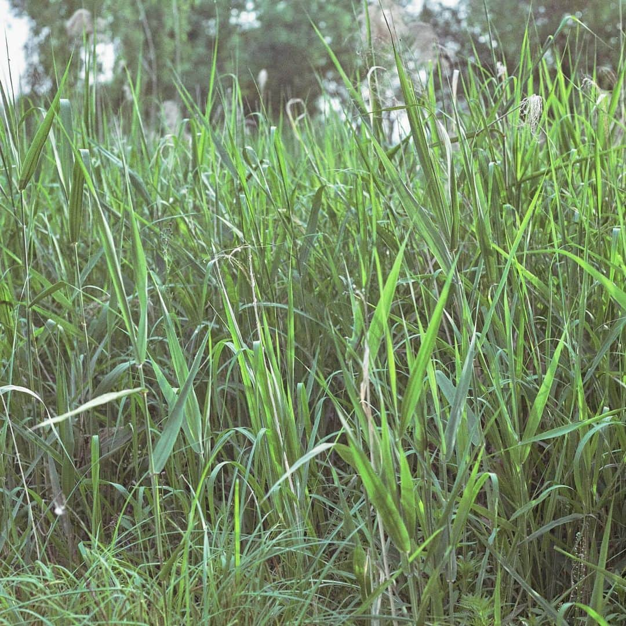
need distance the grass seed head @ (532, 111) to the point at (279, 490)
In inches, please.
Approximately 44.8in.
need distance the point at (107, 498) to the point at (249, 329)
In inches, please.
Approximately 25.7in.
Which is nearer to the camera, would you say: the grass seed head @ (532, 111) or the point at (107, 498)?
The grass seed head @ (532, 111) is nearer.
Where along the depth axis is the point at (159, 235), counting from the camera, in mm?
It's about 3289mm away.
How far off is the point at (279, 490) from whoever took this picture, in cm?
It's 253.4cm away.
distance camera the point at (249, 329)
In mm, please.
Approximately 3072mm.
